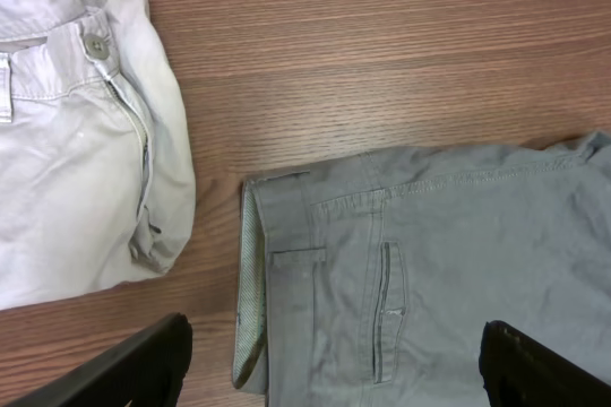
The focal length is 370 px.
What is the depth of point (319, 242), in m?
0.341
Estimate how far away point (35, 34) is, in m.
0.255
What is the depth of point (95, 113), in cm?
26.1
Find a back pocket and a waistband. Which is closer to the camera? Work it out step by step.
Back pocket: at (390, 294), depth ≈ 35.4 cm
Waistband: at (54, 66), depth ≈ 26.8 cm
Comparison: 26.8 < 35.4
Closer: waistband
